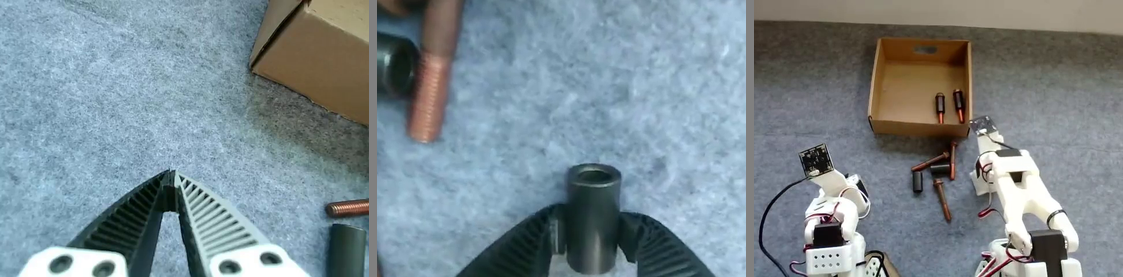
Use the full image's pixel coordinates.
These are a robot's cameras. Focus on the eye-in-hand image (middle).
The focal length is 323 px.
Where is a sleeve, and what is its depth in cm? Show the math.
Pixel: (393, 61)
Endpoints: (397, 35), (397, 96)
Apparent size = 96 - 35 = 61 px
Real size: about 1.9 cm
Distance from the camera = focal length * real size / apparent size = 323 * 1.9 / 61 = 10.1 cm
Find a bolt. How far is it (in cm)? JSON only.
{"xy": [435, 66], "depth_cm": 10.6}
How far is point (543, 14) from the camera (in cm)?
10.8
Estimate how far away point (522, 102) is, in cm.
11.6
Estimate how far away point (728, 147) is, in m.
0.123
